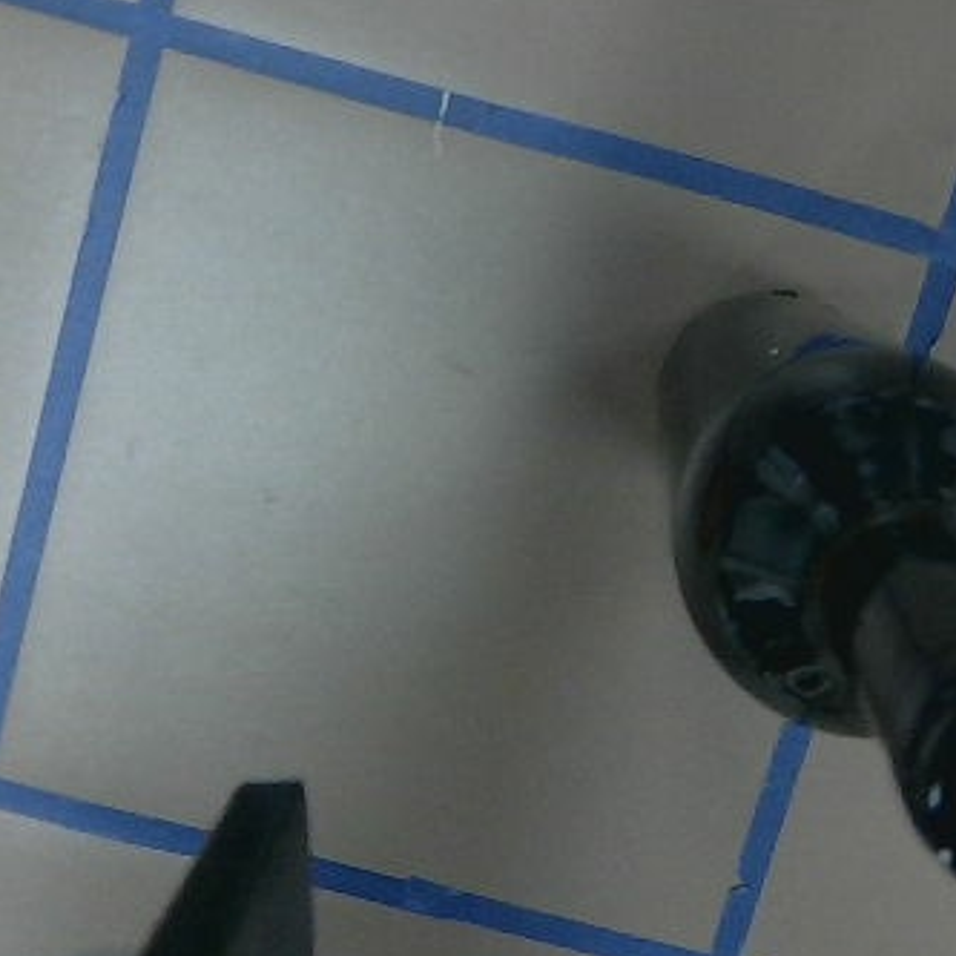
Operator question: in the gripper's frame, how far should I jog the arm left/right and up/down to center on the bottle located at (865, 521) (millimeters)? right by 31 and up by 21
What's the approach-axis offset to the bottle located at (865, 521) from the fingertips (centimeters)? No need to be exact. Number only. 6
